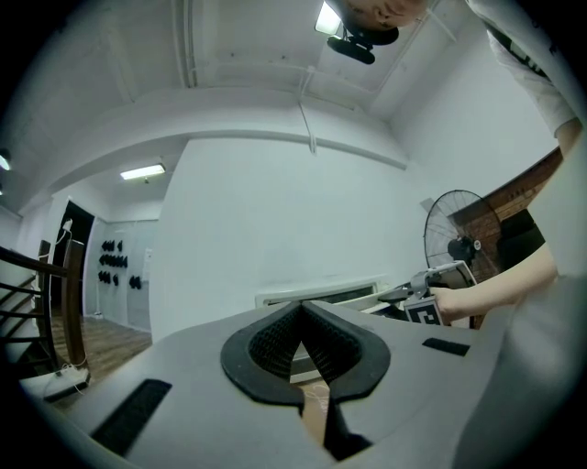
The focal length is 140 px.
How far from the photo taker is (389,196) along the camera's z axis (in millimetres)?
1062

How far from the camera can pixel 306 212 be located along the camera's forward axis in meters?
0.808

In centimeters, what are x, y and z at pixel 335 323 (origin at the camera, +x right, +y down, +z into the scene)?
(2.3, 5.4, 7.2)

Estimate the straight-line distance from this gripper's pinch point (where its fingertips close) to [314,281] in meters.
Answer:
0.615

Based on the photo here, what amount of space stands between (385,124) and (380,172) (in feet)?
4.307

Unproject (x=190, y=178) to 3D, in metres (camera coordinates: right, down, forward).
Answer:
(-0.662, -0.345, 0.711)

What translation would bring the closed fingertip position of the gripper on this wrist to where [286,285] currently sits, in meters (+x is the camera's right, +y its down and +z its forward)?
(-0.054, 0.202, 0.540)

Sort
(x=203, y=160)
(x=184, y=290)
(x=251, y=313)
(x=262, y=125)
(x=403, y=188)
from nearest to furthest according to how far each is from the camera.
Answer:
(x=251, y=313), (x=184, y=290), (x=203, y=160), (x=262, y=125), (x=403, y=188)

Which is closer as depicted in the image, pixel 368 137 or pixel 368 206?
pixel 368 206

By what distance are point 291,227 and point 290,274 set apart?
250 millimetres

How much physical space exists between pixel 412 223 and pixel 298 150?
117.1 cm

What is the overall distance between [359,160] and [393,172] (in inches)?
18.00

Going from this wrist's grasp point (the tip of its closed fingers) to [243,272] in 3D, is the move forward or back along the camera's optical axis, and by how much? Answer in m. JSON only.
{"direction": "forward", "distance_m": 0.514}

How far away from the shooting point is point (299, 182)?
870 mm

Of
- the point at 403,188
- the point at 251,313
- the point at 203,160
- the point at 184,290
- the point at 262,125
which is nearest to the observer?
the point at 251,313

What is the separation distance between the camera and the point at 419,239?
1001mm

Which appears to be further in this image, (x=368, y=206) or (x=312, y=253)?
(x=368, y=206)

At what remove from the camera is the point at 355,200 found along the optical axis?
93.7 centimetres

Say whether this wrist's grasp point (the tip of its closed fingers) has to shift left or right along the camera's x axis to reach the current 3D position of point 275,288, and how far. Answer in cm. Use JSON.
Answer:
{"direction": "left", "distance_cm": 10.6}

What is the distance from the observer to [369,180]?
41.47 inches

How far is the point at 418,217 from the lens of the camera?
109.6 cm

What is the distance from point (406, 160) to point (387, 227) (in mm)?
1157

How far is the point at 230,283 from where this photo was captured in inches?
23.38

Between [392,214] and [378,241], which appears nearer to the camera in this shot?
[378,241]

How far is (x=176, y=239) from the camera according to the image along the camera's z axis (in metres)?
0.589

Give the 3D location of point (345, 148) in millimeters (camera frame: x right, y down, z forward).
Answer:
(448, -769, 1107)

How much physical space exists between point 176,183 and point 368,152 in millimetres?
1592
